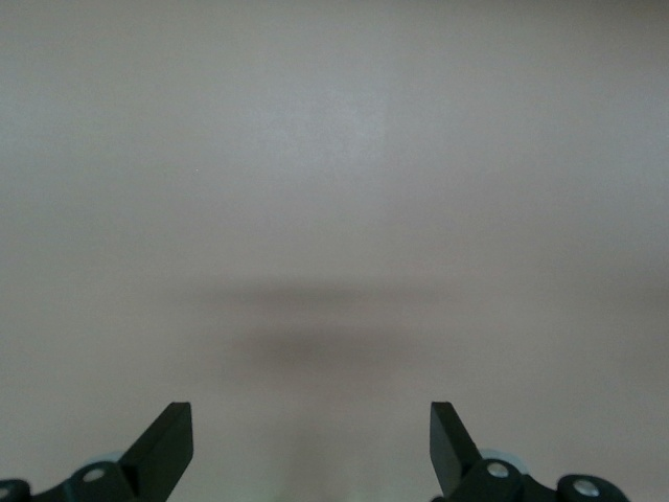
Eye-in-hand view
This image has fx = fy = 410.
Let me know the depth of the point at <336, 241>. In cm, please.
The point at <336, 241> sits 59.5 centimetres from the camera.
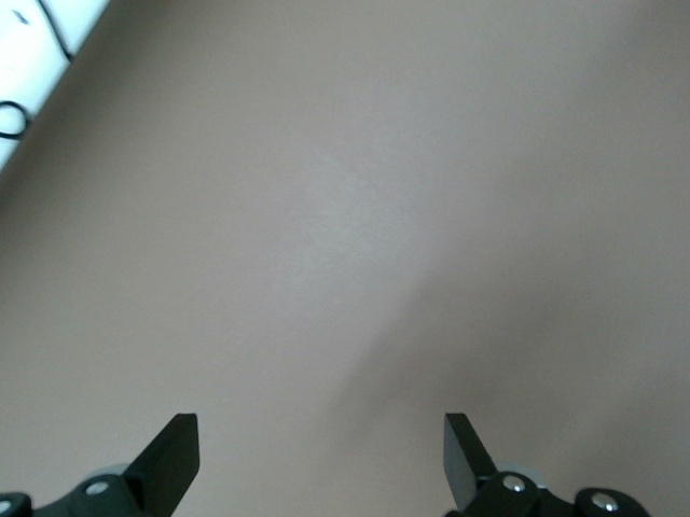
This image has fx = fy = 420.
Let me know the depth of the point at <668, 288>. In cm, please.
The point at <668, 288> sits 34.1 centimetres from the camera.
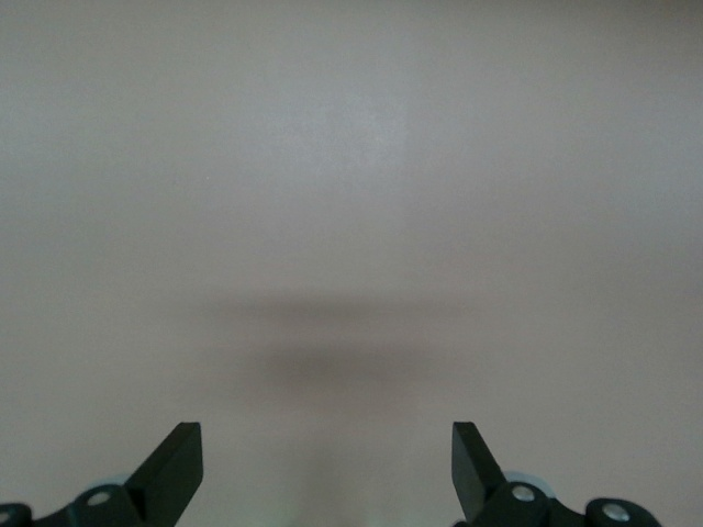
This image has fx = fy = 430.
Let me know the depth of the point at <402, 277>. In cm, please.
The point at <402, 277> sits 60.3 centimetres from the camera.
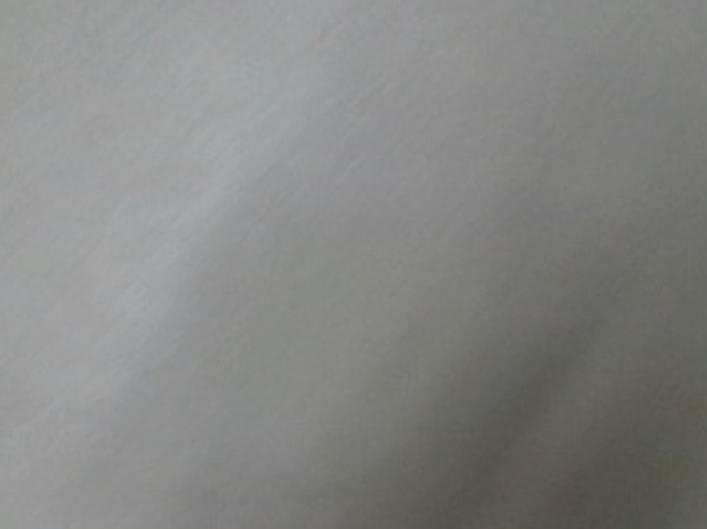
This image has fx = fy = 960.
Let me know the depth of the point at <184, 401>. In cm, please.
The point at <184, 401> sits 19.0 centimetres from the camera.
